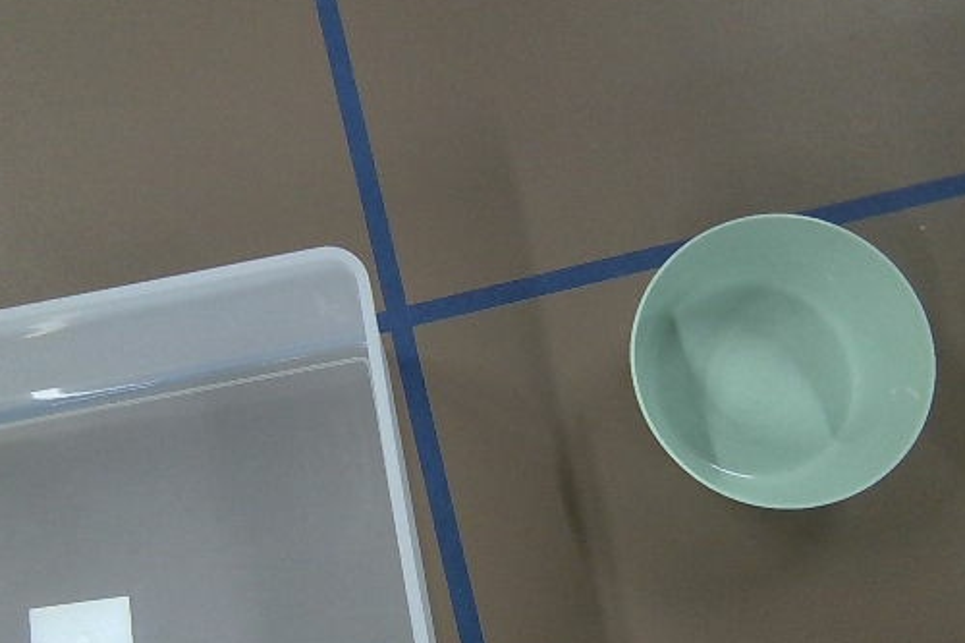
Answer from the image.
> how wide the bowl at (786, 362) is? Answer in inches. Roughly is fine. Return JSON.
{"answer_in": 5}
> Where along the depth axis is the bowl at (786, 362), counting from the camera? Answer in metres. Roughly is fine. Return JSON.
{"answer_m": 0.40}
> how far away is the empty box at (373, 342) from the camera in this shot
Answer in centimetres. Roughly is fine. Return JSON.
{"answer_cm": 31}
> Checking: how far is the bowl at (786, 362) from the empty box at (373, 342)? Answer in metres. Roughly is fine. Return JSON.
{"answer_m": 0.20}
